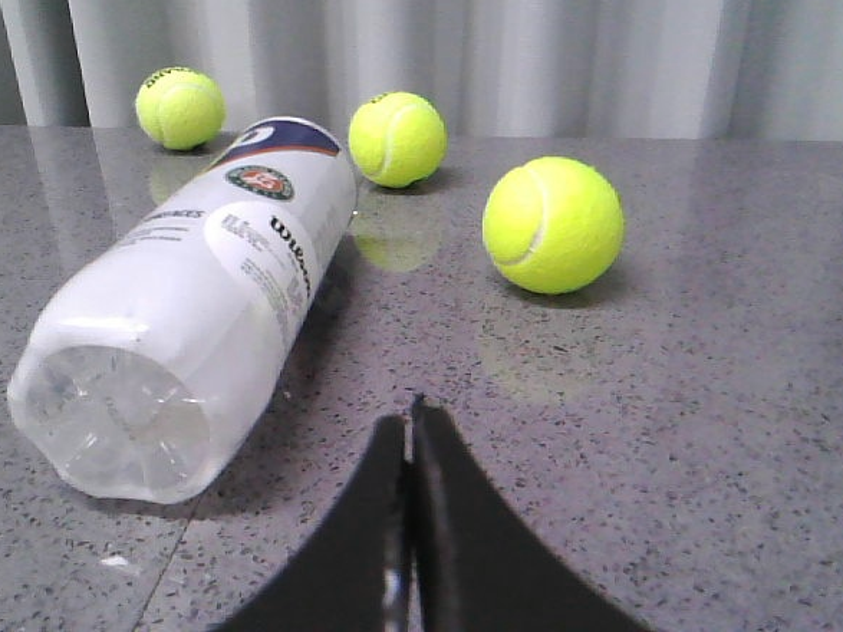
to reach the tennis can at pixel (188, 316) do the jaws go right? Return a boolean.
false
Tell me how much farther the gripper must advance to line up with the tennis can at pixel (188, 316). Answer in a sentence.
For the fingertips to be even with the tennis can at pixel (188, 316), the arm must advance 89 mm.
